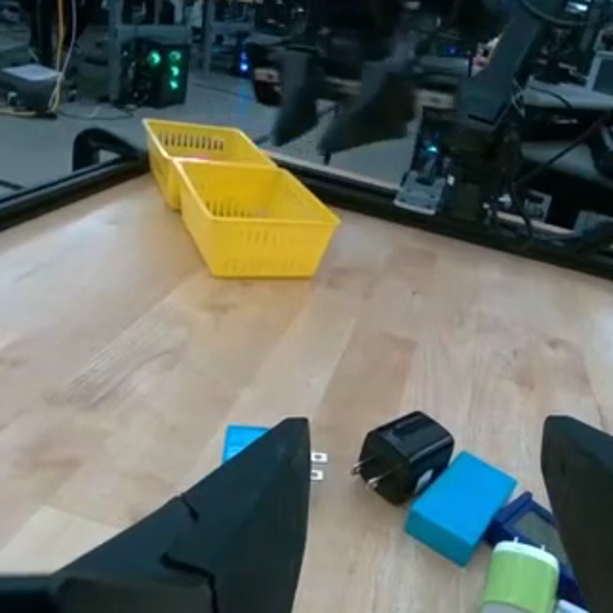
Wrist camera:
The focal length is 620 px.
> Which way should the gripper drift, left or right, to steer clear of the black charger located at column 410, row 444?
Left
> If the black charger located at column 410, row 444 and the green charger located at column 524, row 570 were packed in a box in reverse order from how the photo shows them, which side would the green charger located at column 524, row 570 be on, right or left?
Left
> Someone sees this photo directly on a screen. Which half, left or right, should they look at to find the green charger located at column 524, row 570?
Right
